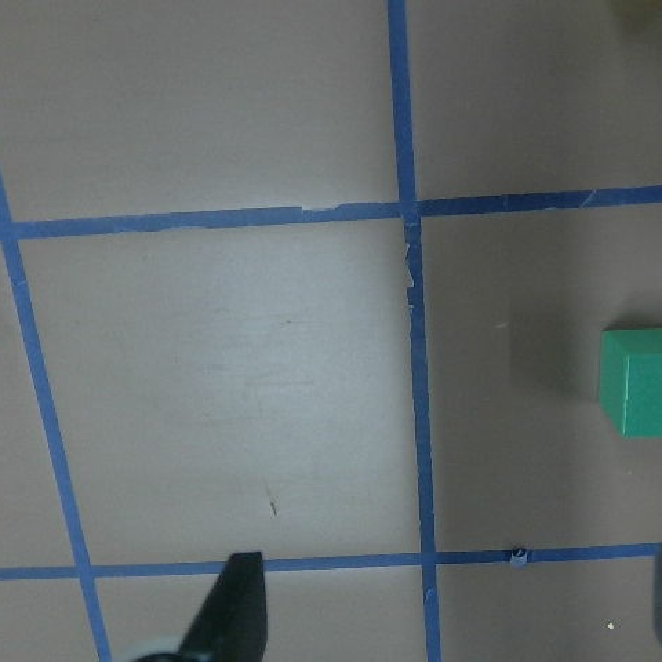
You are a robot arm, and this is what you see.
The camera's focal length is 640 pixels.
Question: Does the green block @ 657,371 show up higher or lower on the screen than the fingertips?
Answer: Higher.

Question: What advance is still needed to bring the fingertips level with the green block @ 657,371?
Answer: About 19.1 cm.

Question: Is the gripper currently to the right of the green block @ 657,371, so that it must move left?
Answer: No.

